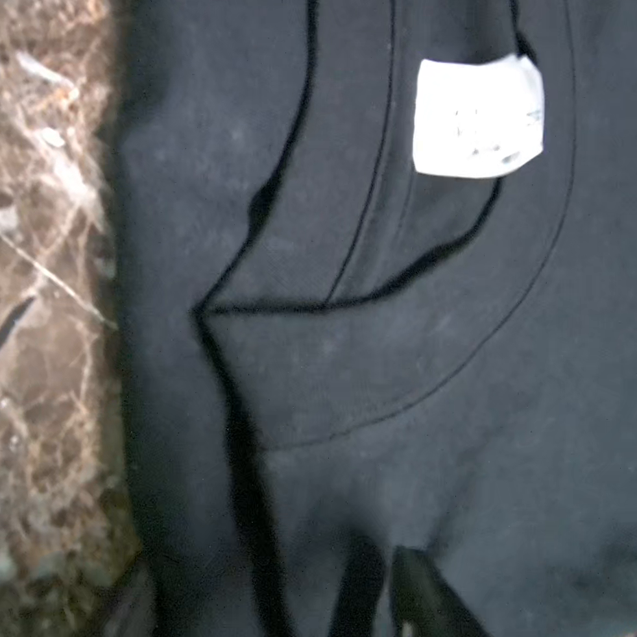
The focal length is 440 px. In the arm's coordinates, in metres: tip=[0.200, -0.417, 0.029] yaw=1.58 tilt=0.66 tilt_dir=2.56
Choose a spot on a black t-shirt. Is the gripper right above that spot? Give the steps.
Black t-shirt: pixel (437, 363)
Spot straight below the gripper: (279, 568)
Offset right in the image ≈ 0.036 m
Offset up in the image ≈ 0.042 m
Image right, in the arm's axes = (cos(yaw), sin(yaw)) = (cos(1.58), sin(1.58)) = (-0.009, 1.000)
Image up, in the arm's axes = (-sin(yaw), cos(yaw)) = (-1.000, -0.009)
Move = offset right · image right + offset up · image up = 0.036 · (-0.009, 1.000) + 0.042 · (-1.000, -0.009) = (-0.042, 0.036) m
New position = tip + move = (0.200, -0.417) + (-0.042, 0.036) = (0.158, -0.381) m
Distance to move = √((-0.042)² + 0.036²) = 0.055 m
Lined up (within 0.02 m)? 0.055 ≥ 0.02, so no
